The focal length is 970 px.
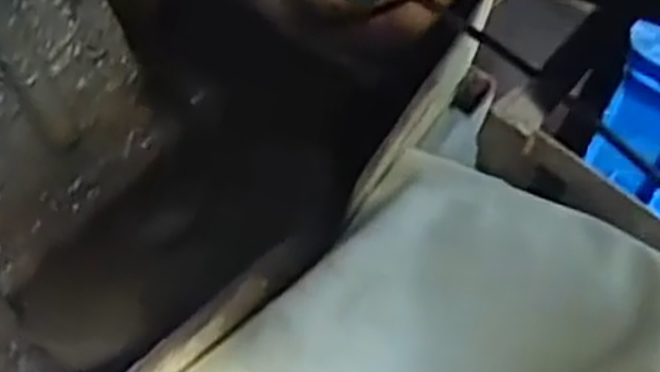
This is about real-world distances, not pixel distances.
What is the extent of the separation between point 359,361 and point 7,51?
0.252 metres

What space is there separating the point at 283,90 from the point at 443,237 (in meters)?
0.236

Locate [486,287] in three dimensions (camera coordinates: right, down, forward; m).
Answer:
(0.075, 0.049, 0.484)

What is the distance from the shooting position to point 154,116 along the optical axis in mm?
625

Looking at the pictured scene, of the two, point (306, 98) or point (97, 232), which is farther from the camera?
point (306, 98)

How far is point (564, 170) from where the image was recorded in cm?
75.5

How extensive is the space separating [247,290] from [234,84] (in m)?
0.266

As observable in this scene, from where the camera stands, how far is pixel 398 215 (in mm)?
489

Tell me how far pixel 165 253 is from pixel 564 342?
0.224 meters

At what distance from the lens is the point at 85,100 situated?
58.5 centimetres

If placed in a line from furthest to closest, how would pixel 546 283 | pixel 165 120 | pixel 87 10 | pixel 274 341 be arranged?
pixel 165 120 > pixel 87 10 > pixel 546 283 > pixel 274 341

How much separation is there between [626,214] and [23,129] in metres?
0.448

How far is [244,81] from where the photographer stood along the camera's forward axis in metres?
0.688

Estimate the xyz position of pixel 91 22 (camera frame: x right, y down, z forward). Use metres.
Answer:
(-0.144, -0.099, 0.569)

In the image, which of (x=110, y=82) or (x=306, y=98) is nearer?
(x=110, y=82)

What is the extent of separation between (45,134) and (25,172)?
0.026m

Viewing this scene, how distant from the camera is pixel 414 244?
1.591 ft

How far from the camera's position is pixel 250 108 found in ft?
2.232

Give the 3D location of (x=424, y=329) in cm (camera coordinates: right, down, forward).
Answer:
(4.4, 6.7, 46.7)

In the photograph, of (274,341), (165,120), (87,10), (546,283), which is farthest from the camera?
(165,120)

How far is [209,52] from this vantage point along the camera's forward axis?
2.225 ft

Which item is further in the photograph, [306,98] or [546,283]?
[306,98]

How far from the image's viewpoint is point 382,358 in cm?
45.4
